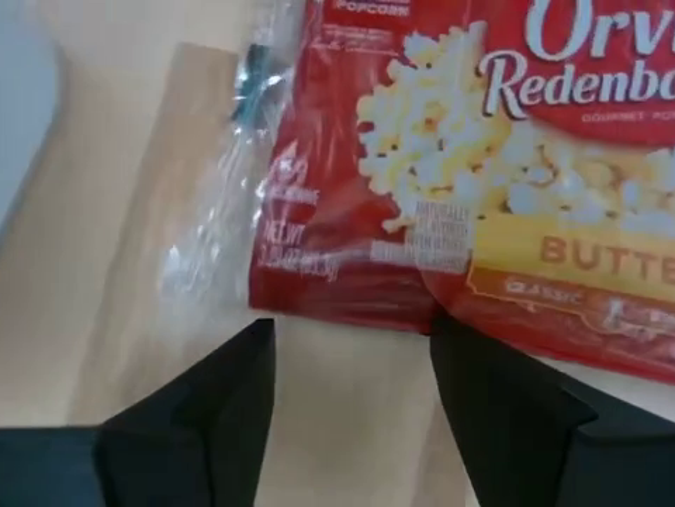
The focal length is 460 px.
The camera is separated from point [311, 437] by 13.4 centimetres.
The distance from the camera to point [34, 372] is 13.5 centimetres.
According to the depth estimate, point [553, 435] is 6.3 centimetres from the camera.
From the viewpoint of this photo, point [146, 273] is 14.3 centimetres away.
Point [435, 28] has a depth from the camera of 11.8 centimetres.
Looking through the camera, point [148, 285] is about 14.3 centimetres away.
